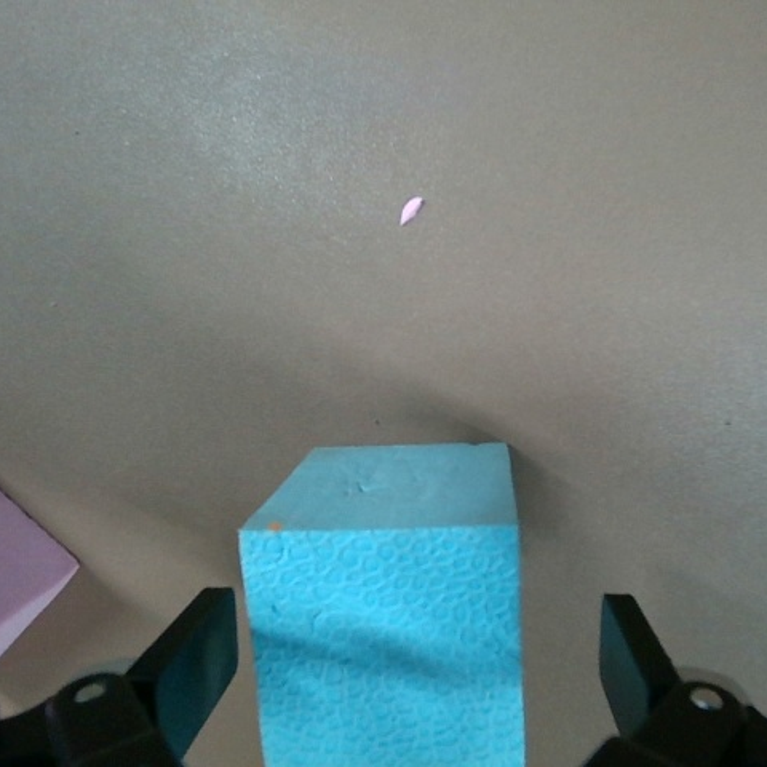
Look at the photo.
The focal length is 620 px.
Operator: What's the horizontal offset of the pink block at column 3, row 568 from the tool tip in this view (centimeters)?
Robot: Left by 12.3 centimeters.
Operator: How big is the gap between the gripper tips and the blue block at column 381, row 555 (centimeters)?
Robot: 4.6 centimeters.
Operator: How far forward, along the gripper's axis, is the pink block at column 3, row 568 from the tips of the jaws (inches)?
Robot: 0.6 inches.
